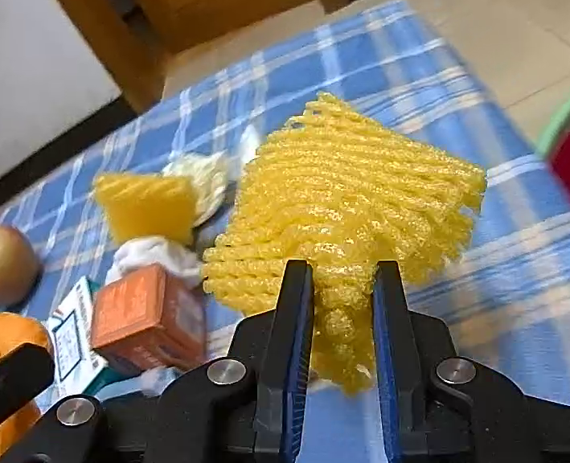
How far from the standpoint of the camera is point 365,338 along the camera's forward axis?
12.7cm

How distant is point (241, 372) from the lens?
0.083 meters

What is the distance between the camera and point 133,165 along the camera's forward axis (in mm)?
453

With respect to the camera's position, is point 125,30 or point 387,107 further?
point 125,30

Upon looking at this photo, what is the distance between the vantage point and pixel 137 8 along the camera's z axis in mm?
2273

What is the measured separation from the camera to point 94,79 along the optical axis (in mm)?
1884

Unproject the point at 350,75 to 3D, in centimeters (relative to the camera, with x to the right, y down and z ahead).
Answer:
(5.0, -11.9, 36.6)

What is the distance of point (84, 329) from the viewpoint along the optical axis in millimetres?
293

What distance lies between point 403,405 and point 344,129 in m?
0.115

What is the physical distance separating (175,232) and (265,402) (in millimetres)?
233

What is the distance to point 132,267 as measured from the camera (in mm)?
276

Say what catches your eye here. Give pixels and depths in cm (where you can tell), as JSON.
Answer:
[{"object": "orange box", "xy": [149, 313], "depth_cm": 24.4}, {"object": "yellow foam fruit net", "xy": [347, 201]}]

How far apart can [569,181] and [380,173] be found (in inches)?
8.10

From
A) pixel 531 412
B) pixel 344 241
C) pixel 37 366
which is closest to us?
pixel 531 412

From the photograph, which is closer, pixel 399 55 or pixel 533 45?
pixel 399 55

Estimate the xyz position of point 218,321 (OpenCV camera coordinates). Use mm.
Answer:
(-38, 52, 281)

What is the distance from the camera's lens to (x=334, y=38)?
0.419 meters

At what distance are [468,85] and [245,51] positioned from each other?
1.771 m
